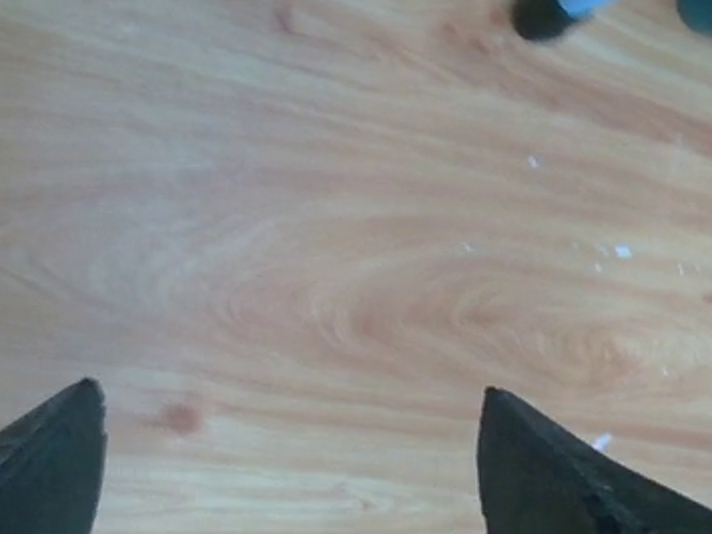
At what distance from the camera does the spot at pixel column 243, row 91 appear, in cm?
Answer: 27.0
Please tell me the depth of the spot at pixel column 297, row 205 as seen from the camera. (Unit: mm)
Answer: 295
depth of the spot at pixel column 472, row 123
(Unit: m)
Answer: 0.315
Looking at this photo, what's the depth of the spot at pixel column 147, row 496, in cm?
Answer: 31.2
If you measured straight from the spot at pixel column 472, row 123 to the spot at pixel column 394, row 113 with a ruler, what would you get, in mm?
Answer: 33
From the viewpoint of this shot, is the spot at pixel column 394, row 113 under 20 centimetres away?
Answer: No.
